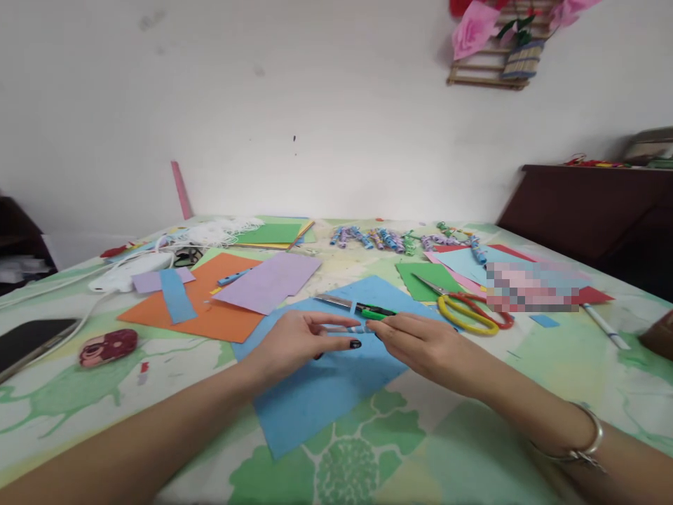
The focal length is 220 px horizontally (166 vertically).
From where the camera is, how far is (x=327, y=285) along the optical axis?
43.6 cm

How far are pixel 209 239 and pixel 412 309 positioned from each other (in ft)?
1.80

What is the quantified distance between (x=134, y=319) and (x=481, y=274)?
0.67 m

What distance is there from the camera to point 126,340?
11.26 inches

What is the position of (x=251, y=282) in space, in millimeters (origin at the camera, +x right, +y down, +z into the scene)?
(-164, 78, 425)

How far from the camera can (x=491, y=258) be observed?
54.4 centimetres

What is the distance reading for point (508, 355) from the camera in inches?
11.59

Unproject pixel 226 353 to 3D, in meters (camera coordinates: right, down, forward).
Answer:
(-0.144, 0.176, 0.286)

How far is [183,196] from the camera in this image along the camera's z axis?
0.84 metres

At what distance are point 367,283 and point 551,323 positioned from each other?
0.31 m

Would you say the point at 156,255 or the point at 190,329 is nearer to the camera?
the point at 190,329

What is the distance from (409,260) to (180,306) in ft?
1.60

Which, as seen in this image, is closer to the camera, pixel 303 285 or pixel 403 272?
pixel 303 285

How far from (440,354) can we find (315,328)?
131 mm

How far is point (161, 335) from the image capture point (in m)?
0.31

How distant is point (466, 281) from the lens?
0.47 metres

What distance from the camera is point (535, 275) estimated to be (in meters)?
0.47

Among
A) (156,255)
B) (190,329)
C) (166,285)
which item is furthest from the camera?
(156,255)

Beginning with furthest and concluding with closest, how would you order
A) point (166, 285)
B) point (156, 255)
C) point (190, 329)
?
point (156, 255) → point (166, 285) → point (190, 329)

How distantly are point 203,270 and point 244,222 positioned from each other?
0.29 metres

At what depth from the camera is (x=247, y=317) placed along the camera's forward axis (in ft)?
1.13

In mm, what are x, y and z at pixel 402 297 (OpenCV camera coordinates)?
(122, 111, 408)
